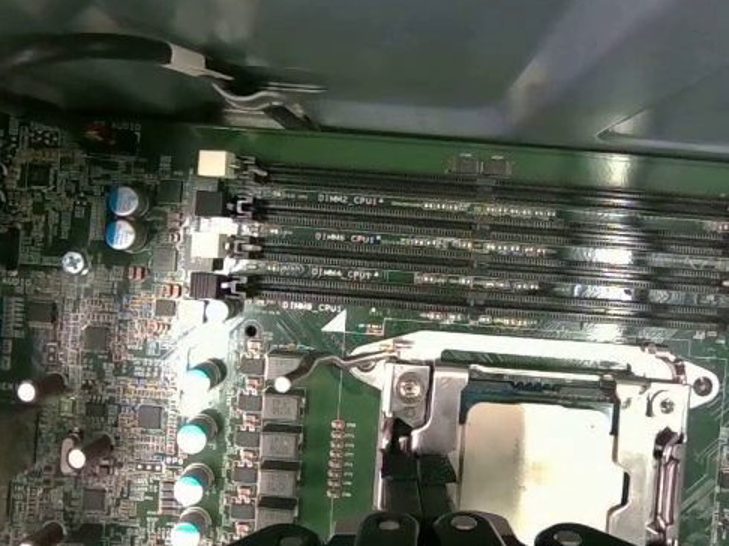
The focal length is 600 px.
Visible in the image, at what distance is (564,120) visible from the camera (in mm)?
141

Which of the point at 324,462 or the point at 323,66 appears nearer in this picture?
the point at 323,66

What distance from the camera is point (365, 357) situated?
0.17 meters

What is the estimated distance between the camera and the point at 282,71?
0.13m

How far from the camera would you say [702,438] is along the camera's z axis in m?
0.17

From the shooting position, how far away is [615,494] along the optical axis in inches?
6.29

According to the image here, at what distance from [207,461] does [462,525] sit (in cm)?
8.1

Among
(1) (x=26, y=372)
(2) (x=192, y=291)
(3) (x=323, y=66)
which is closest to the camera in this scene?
(3) (x=323, y=66)

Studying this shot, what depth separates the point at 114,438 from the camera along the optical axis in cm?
16.9

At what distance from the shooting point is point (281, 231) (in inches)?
6.43

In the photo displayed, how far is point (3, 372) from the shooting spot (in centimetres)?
16.9

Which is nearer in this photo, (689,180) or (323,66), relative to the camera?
(323,66)

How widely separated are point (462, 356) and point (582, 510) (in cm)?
5.2

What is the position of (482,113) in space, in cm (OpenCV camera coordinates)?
(3.0, -4.1, 15.0)

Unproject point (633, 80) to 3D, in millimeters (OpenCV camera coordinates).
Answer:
(51, -36, 109)

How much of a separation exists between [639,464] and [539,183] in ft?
0.27

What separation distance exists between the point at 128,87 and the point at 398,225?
7.6cm

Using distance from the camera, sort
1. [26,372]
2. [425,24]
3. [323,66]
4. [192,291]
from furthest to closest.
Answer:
[26,372]
[192,291]
[323,66]
[425,24]

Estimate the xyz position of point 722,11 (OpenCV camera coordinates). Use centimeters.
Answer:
(4.8, -3.5, 7.7)

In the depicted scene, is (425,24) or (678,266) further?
(678,266)

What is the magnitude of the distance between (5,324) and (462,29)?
148 millimetres

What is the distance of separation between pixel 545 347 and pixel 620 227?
3.9 centimetres

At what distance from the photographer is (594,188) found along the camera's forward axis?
0.531 feet
